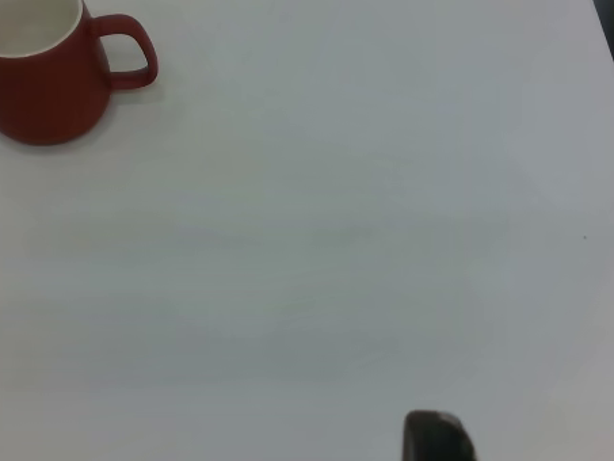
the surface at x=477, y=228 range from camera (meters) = 0.512
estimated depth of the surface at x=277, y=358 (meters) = 0.464
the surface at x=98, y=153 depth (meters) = 0.537
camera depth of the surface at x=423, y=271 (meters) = 0.496
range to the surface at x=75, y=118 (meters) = 0.527
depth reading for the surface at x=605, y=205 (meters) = 0.522
